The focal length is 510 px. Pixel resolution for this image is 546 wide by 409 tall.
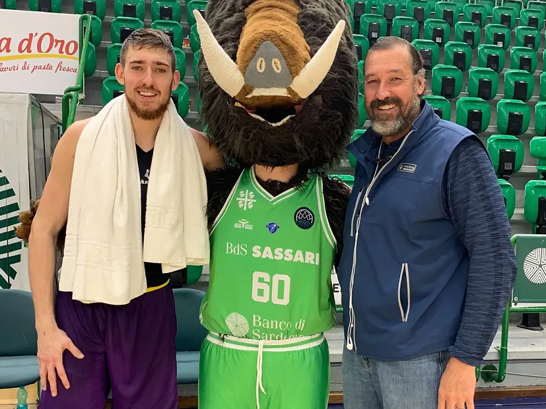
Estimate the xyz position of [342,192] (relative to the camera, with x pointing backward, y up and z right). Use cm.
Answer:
(-171, 4, 23)

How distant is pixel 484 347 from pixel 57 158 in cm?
136

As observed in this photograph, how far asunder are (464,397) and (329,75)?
1.01 metres

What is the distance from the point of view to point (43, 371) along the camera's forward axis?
61.2 inches

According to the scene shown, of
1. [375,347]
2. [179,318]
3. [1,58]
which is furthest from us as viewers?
[1,58]

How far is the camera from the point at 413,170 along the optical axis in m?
1.40

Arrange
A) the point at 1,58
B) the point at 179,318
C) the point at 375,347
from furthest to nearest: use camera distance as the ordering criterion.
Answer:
1. the point at 1,58
2. the point at 179,318
3. the point at 375,347

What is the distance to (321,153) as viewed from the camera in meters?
1.62

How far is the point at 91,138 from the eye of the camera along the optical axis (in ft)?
5.20

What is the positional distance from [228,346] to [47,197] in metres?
0.73

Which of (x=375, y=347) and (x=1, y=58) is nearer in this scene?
(x=375, y=347)

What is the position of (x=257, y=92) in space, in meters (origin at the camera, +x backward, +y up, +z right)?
(-1.45, 0.32, -0.04)

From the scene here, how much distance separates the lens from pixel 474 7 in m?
7.96

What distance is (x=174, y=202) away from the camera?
1.59 meters

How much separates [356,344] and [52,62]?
3778 millimetres

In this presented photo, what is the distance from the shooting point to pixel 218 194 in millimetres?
1689

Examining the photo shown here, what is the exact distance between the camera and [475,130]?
5.46 m

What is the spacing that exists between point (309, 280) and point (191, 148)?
0.57 metres

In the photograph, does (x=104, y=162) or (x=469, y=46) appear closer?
(x=104, y=162)

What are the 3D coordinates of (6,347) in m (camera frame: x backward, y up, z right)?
(-2.60, -0.72, -1.35)

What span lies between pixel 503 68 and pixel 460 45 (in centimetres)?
86

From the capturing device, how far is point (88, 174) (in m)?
1.54
